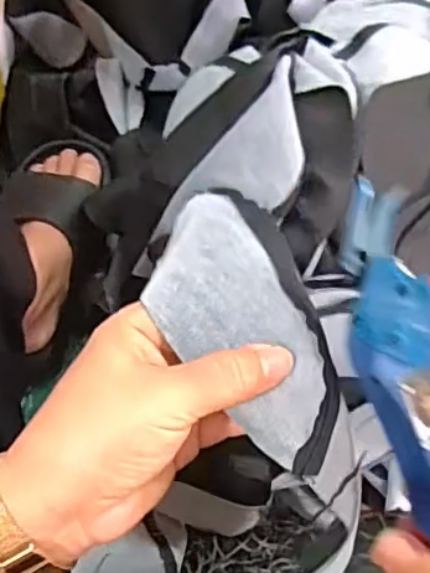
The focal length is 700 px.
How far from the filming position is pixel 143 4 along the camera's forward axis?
0.762 m

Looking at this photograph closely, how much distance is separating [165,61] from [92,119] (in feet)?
0.333

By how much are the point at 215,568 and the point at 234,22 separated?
21.56 inches

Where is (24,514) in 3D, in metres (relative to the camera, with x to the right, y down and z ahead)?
(-0.074, 0.088, 0.259)

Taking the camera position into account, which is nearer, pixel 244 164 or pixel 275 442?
pixel 275 442

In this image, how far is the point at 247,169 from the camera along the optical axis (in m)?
0.584

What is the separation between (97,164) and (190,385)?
55.0 cm

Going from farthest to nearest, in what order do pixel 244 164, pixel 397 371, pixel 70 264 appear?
pixel 70 264 > pixel 244 164 > pixel 397 371

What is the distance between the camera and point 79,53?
0.827 metres

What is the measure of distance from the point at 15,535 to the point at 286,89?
0.424 meters

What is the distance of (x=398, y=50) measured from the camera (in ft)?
2.190

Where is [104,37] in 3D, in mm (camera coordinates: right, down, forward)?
(-112, -246, 797)

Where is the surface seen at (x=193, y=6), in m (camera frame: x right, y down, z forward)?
(-0.019, -0.261, 0.750)

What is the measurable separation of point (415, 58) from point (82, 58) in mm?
361

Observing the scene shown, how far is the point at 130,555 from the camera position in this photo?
2.178 ft

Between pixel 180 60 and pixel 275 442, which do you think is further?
pixel 180 60

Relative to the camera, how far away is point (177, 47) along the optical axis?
2.532ft

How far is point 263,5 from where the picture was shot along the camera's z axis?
785 mm

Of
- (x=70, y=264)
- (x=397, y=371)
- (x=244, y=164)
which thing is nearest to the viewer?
(x=397, y=371)

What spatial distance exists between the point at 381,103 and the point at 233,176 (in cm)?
16.2

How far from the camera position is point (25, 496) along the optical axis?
260 millimetres

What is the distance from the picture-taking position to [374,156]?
63.5cm

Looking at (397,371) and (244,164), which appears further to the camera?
(244,164)
